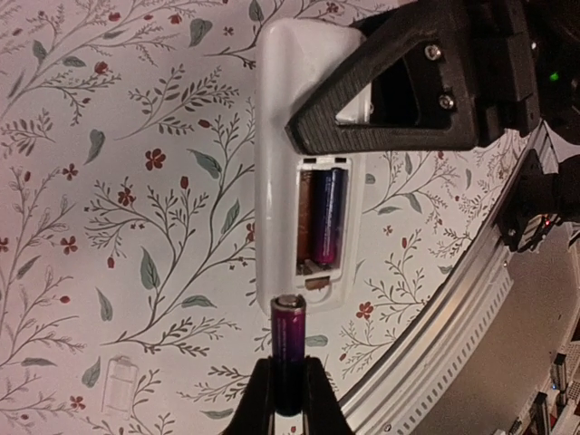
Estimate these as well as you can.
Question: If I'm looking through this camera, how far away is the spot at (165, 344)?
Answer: 21.3 centimetres

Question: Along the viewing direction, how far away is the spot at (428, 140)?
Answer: 11.4 centimetres

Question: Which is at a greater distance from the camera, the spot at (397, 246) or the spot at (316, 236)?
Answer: the spot at (397, 246)

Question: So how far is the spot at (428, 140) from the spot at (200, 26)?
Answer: 22.3 centimetres

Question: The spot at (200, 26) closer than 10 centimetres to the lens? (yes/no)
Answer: no

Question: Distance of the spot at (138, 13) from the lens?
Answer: 21.1 centimetres

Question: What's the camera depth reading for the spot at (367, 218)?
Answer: 28.3 centimetres

